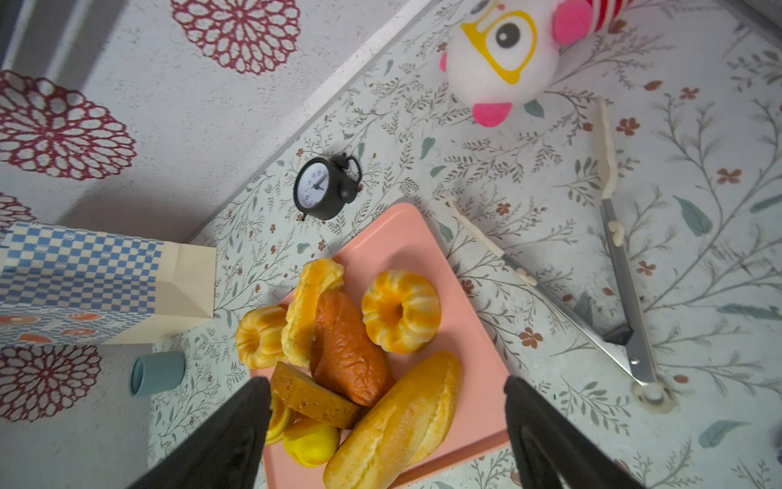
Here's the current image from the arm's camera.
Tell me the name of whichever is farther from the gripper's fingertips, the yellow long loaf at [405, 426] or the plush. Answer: plush
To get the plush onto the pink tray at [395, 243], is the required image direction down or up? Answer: down
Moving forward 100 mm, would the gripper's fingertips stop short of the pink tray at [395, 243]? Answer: yep
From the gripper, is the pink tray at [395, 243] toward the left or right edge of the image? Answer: right
